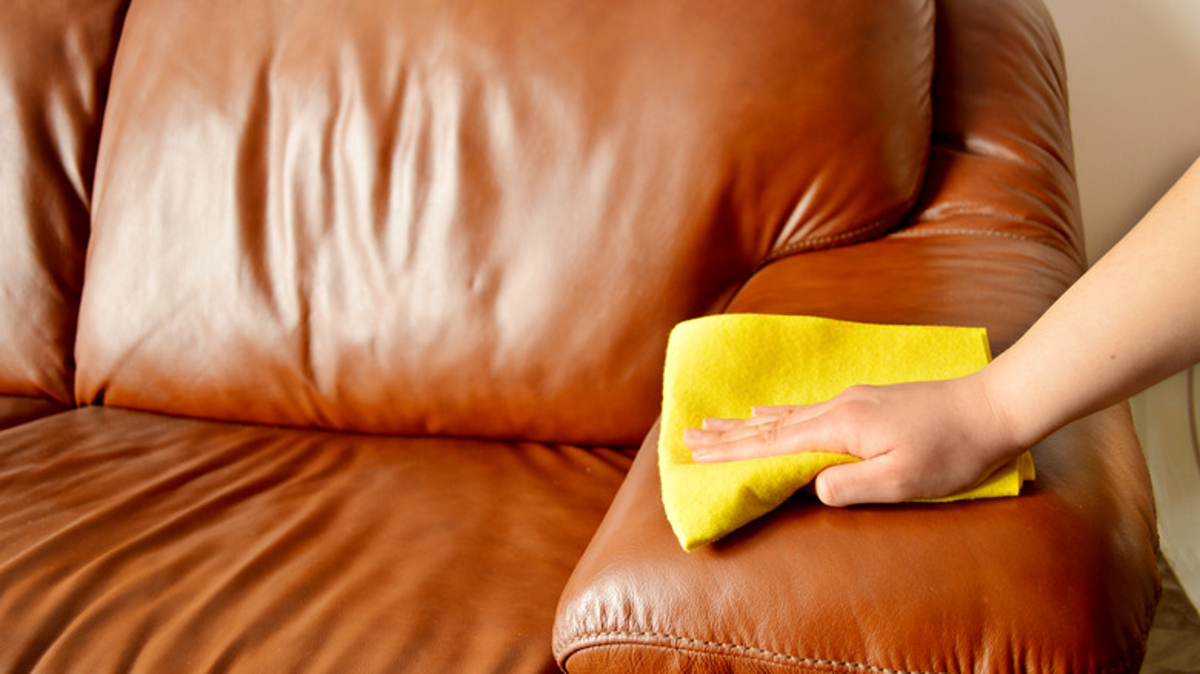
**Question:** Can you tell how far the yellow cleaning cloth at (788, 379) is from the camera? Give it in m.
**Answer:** 0.712 m

